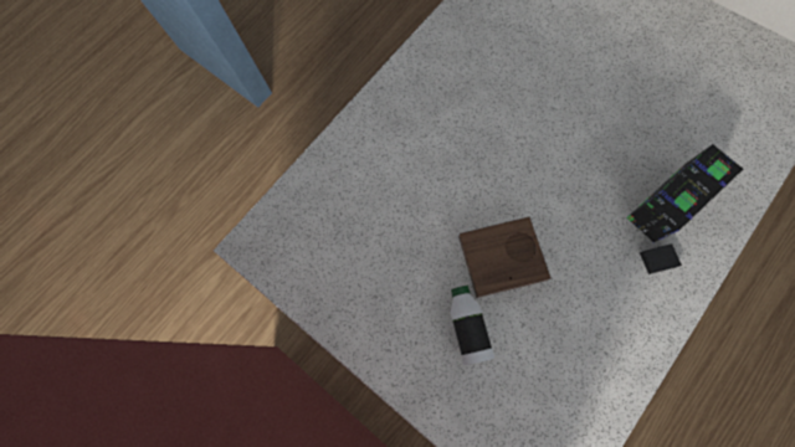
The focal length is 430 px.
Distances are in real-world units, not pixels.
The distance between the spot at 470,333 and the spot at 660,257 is 34.4 cm.
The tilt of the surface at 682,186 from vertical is 90°.
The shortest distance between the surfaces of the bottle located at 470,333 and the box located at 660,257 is 28.9 cm.
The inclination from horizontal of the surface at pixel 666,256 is 0°.
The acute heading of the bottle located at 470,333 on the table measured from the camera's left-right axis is 77°.
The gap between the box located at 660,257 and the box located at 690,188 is 1.0 cm.
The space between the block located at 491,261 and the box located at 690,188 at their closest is 16.7 cm.
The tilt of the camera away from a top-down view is 17°.
